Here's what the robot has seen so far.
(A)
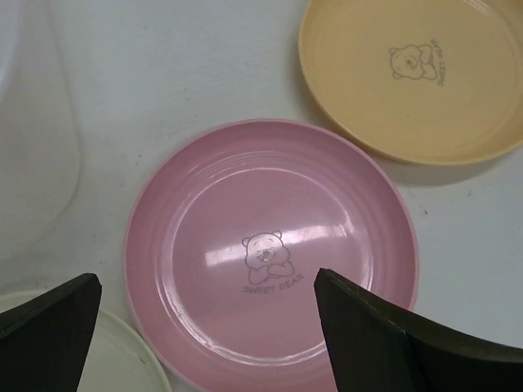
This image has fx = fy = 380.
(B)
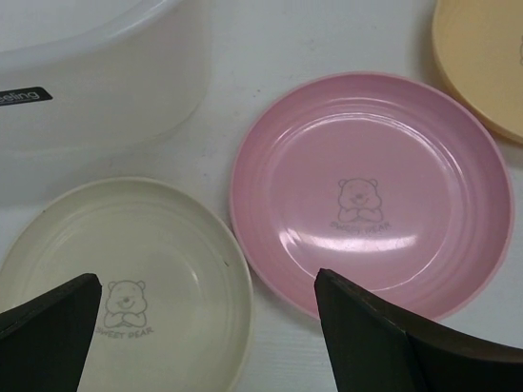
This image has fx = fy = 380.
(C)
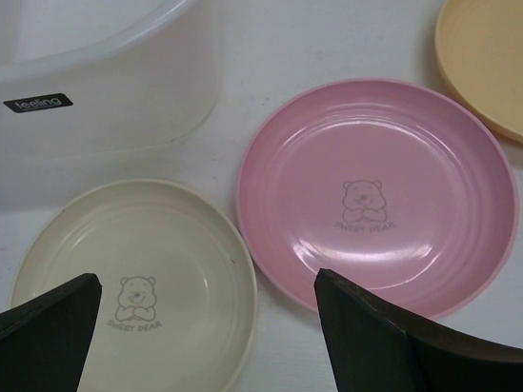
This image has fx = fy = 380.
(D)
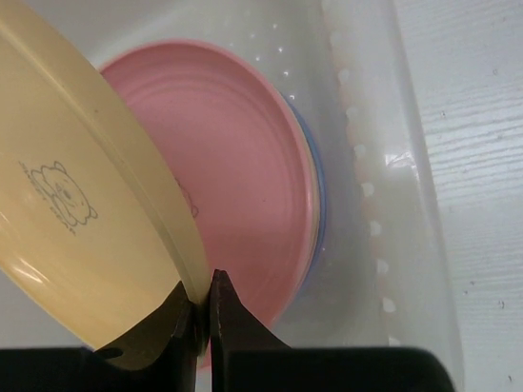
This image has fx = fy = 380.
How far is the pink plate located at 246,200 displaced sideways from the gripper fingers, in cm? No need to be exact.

2 right

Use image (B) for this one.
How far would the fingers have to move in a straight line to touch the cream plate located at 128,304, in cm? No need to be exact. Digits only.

16

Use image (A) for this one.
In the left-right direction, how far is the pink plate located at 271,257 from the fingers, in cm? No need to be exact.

4 right

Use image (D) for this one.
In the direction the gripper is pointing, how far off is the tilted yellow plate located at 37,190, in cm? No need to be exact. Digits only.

4

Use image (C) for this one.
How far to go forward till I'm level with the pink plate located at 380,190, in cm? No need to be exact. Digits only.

14

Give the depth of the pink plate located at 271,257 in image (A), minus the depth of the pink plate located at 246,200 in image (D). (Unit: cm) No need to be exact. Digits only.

6

